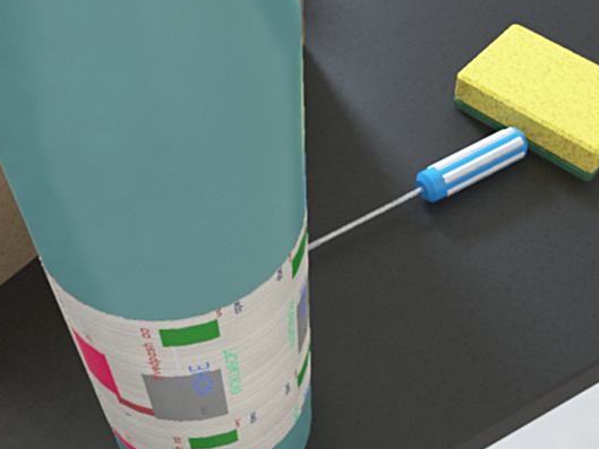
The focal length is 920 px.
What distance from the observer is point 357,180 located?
0.504 m

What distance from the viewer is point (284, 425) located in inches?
14.38

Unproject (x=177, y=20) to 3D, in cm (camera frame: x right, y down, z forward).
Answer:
(-2.7, -4.5, 20.2)

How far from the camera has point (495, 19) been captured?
582 millimetres

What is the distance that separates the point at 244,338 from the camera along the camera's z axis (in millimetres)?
293

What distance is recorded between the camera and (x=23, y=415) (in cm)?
42.4

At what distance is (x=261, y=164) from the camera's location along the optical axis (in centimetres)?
23.8

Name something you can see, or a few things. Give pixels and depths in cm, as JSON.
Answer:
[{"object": "sponge", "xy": [552, 101], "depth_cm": 50.2}, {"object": "screwdriver", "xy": [454, 173], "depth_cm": 48.3}]

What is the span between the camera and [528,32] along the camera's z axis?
0.536m

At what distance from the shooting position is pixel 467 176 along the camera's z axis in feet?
1.599

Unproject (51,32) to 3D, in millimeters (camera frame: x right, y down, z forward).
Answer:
(-54, -42, 201)
